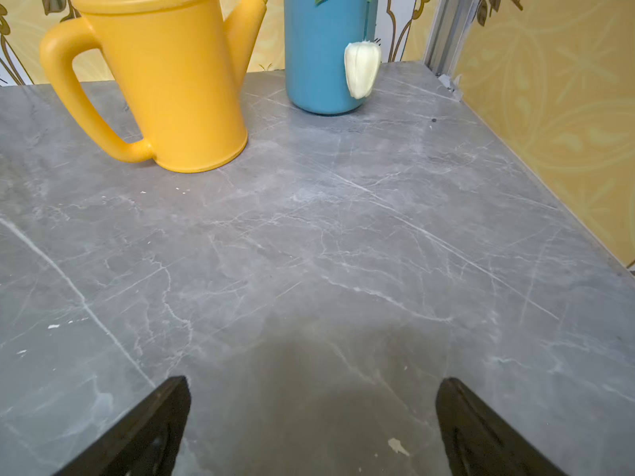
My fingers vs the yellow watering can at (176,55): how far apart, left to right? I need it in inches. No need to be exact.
left 4in
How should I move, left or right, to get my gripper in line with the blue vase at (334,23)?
right
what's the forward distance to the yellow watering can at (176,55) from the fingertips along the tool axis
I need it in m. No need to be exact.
0.16m
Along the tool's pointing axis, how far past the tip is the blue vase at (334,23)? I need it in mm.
232mm
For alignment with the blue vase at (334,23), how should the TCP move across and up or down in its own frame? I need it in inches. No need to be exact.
right 1in, then up 6in
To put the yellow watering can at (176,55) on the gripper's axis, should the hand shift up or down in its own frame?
up
